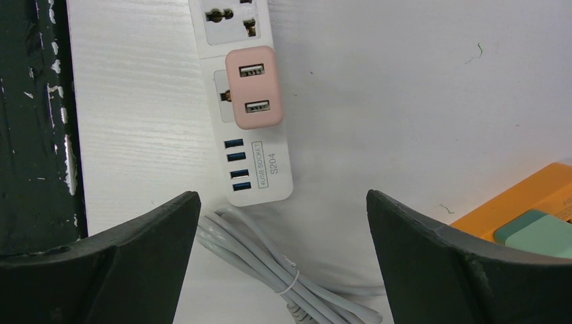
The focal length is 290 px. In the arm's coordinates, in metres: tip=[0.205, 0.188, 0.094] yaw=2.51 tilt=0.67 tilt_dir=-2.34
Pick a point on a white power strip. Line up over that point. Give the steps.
White power strip: at (231, 21)
Spot straight below the gripper: (273, 169)
Offset right in the picture ≈ -0.025 m
Offset up in the picture ≈ 0.096 m
Picture right, in the arm's axes = (cos(yaw), sin(yaw)) = (cos(2.51), sin(2.51)) = (-0.807, 0.590)
Picture up, in the arm's axes = (-sin(yaw), cos(yaw)) = (-0.590, -0.807)
Move = offset right × picture right + offset up × picture up = -0.025 × (-0.807, 0.590) + 0.096 × (-0.590, -0.807) = (-0.036, -0.092) m
Goal = tip + move = (0.205, 0.188) + (-0.036, -0.092) = (0.169, 0.096) m
Length of the move = √((-0.036)² + (-0.092)²) = 0.099 m
Lined up to begin with (within 0.02 m)? 0.099 ≥ 0.02, so no
